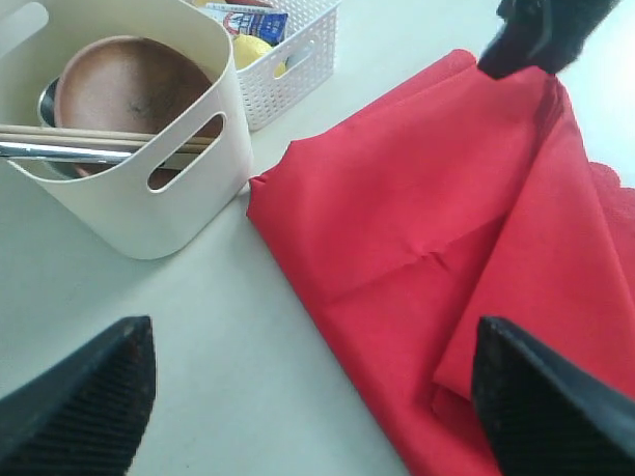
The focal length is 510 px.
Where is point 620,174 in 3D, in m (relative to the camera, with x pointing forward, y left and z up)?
(0.461, -0.270, 0.057)

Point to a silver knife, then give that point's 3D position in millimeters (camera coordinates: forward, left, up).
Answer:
(44,150), at (340, 182, 58)

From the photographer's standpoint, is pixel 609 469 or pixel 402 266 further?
pixel 402 266

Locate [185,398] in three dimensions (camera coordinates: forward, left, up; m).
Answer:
(0.394, 0.100, -0.122)

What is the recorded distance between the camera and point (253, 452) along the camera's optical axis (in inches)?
14.68

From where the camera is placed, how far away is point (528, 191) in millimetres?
448

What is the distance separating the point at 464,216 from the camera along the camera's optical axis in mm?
440

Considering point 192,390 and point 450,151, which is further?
point 450,151

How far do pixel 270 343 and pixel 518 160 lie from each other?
27.4cm

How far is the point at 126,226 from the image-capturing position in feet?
1.265

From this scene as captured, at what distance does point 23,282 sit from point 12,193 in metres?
0.104

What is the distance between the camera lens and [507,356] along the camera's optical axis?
103 millimetres

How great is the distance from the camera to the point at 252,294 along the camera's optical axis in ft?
1.412

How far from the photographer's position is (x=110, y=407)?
98 mm

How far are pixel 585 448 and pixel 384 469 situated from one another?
31.1 cm

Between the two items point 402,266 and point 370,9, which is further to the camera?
point 370,9

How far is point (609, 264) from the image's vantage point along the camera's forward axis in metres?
0.415

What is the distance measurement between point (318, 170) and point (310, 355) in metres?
0.154
